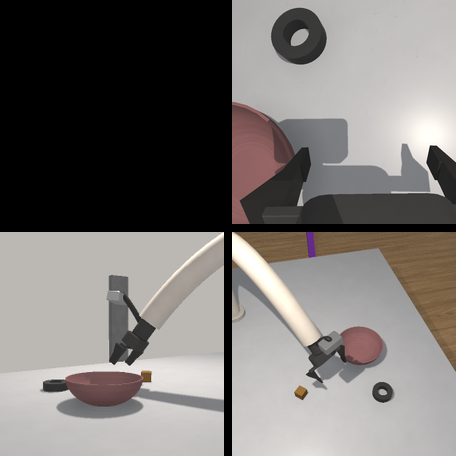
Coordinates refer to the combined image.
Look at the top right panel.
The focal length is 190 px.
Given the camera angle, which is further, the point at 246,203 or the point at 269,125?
the point at 269,125

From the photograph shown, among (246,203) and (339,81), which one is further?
(339,81)

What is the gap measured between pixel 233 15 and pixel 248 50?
0.189ft

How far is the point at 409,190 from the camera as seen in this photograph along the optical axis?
19.0 cm

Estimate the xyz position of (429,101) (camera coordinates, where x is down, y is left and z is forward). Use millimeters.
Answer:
(-11, -91, 197)

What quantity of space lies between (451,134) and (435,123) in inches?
0.74

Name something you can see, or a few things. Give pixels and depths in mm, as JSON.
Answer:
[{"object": "bowl", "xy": [239, 158], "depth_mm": 231}]

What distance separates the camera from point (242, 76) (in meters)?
0.25

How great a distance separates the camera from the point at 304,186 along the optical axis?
214mm

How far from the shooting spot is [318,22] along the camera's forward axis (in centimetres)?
21.5

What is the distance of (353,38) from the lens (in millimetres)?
224

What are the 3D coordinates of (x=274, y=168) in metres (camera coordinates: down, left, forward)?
(0.065, 0.079, 0.220)

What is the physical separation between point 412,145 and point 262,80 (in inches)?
7.73

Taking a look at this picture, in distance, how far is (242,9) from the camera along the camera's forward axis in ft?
0.86

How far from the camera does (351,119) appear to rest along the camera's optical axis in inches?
8.36

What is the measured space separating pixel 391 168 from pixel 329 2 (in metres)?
0.21

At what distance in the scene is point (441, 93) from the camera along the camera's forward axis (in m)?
0.20
